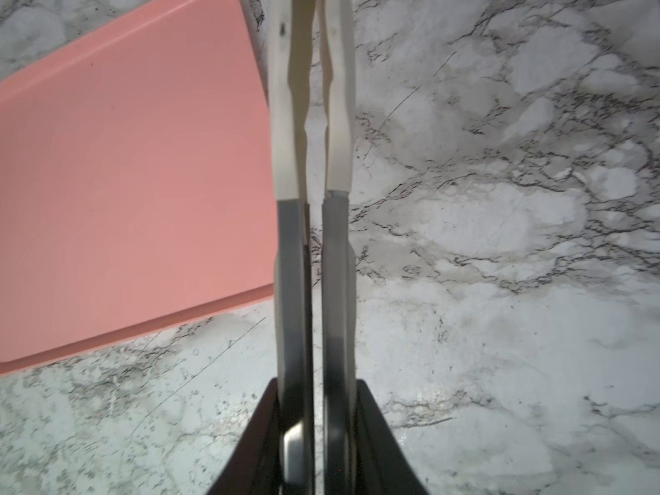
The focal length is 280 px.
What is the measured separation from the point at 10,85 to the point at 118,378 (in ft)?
0.98

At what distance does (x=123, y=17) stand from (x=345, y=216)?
0.32 meters

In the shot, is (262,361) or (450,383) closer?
(450,383)

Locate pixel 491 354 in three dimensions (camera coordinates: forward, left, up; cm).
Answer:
(21.9, -12.3, -7.6)

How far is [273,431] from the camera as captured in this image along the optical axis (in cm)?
7.4

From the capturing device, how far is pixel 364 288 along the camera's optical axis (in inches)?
9.07

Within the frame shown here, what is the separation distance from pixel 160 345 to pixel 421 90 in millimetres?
312

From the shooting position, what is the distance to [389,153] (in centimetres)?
22.5

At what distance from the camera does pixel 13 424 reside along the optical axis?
11.30 inches

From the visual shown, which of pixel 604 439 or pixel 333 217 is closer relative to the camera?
pixel 333 217

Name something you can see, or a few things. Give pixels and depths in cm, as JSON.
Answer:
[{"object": "empty pink tray", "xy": [107, 193], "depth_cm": 25.8}]

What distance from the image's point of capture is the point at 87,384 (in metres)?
0.27

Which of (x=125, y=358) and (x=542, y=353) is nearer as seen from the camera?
(x=542, y=353)

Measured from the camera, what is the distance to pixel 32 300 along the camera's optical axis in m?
0.28

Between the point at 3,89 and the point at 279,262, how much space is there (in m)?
0.41

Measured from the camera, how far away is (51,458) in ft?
0.92

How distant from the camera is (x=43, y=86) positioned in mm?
265

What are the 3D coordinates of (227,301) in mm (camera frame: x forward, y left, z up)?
(241, 91, -44)
